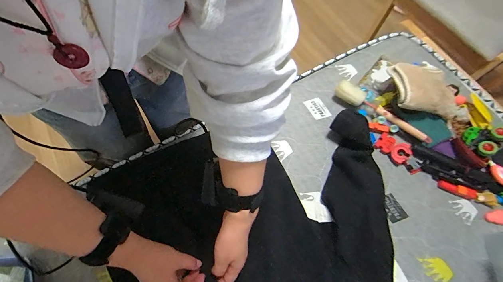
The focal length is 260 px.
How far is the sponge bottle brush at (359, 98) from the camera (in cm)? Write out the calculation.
Edges: (336, 85), (431, 141)
Physical span parallel to the image plane ≈ 29.6 cm
Span in the image = √((431 - 336)² + (141 - 85)²) = 110 px
Depth = focal length × physical span / span in the image = 260 × 29.6 / 110 = 70.0 cm
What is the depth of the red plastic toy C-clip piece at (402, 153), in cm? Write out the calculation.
Edges: (400, 142), (400, 165)
Physical span parallel to the image plane ≈ 5.8 cm
Span in the image = 165 - 142 = 23 px
Depth = focal length × physical span / span in the image = 260 × 5.8 / 23 = 65.6 cm
